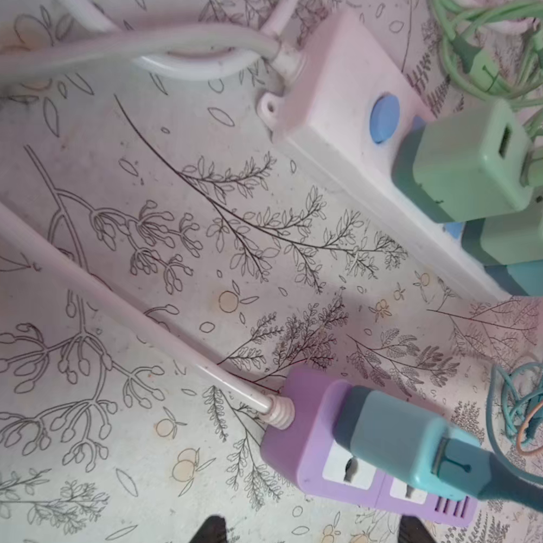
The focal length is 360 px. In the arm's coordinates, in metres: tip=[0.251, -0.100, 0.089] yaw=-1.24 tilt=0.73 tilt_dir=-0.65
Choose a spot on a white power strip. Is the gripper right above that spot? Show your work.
White power strip: at (326, 83)
Spot straight below the gripper: (209, 436)
Gap right in the image ~ 0.036 m
Gap up in the image ~ 0.133 m
Image right, in the arm's axes = (cos(yaw), sin(yaw)) = (cos(-1.24), sin(-1.24)) = (0.325, -0.946)
Image up, in the arm's axes = (-sin(yaw), cos(yaw)) = (0.946, 0.325)
Move = gap right * image right + gap up * image up = 0.036 * (0.325, -0.946) + 0.133 * (0.946, 0.325) = (0.138, 0.009) m
Target = tip + move = (0.251, -0.100) + (0.138, 0.009) = (0.389, -0.091) m
Length of the move = sqrt(0.138**2 + 0.009**2) = 0.138 m
Lined up (within 0.02 m)? 0.138 >= 0.02, so no
